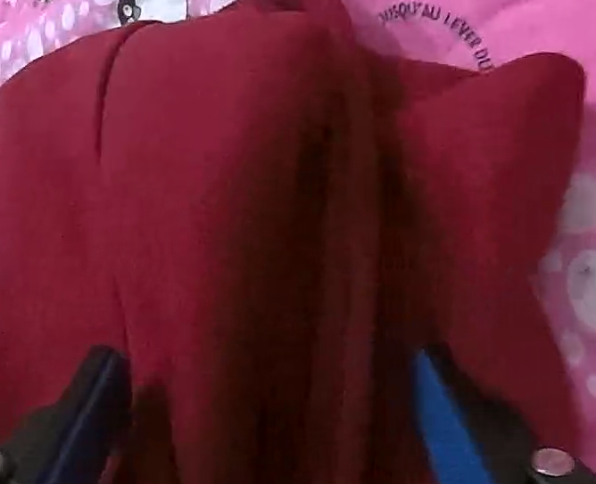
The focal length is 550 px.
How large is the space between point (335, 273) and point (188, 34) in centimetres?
7.3

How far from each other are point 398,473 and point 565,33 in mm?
123

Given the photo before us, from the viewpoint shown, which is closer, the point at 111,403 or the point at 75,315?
the point at 111,403

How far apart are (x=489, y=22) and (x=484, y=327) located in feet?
0.297

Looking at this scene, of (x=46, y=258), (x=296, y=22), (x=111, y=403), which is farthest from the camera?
(x=46, y=258)

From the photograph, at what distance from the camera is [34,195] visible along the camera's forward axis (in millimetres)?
149

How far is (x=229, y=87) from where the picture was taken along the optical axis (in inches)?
4.70

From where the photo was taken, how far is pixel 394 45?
0.164m

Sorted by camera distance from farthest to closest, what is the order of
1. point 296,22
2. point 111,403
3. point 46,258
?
point 46,258
point 296,22
point 111,403

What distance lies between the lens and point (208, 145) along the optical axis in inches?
4.59

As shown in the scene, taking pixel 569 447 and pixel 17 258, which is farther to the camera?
pixel 17 258

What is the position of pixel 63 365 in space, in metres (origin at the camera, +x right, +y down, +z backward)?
(-0.060, 0.033, -0.131)

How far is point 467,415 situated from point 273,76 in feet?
0.261

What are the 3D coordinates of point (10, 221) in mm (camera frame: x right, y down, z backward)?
(-86, -5, -149)

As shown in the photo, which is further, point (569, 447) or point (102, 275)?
point (102, 275)

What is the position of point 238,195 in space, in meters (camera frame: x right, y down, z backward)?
(-0.012, -0.009, -0.112)

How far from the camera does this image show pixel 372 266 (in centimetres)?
11.7

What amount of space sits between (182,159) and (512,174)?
2.90 inches

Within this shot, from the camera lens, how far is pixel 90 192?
13.9 centimetres

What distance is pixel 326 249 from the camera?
12.0 cm

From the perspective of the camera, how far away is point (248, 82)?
0.117m

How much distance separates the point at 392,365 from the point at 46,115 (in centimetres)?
12.6

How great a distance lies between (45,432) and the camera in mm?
82
